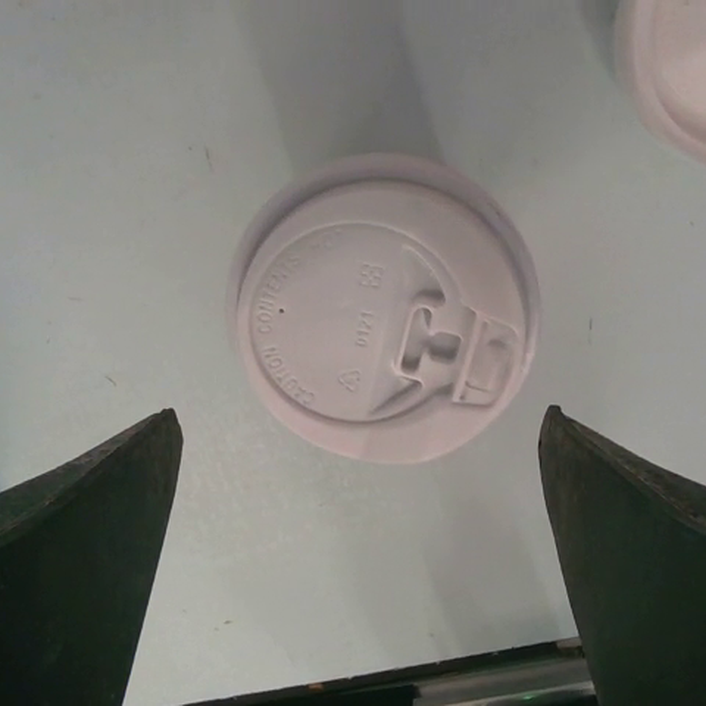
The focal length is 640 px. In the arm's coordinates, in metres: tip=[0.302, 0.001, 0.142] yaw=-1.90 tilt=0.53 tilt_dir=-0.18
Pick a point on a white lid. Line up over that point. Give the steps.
White lid: at (387, 300)
Spot straight below the gripper: (367, 376)
Gap right in the image ≈ 0.005 m
Gap up in the image ≈ 0.022 m
Image right, in the arm's axes = (cos(yaw), sin(yaw)) = (cos(-1.90), sin(-1.90)) = (-0.323, -0.946)
Image up, in the arm's axes = (-sin(yaw), cos(yaw)) = (0.946, -0.323)
Move = gap right × image right + gap up × image up = 0.005 × (-0.323, -0.946) + 0.022 × (0.946, -0.323) = (0.019, -0.012) m
Target = tip + move = (0.302, 0.001) + (0.019, -0.012) = (0.321, -0.011) m
Length of the move = √(0.019² + (-0.012)²) = 0.022 m
Lined up before the move (within 0.02 m)? 0.022 ≥ 0.02, so no
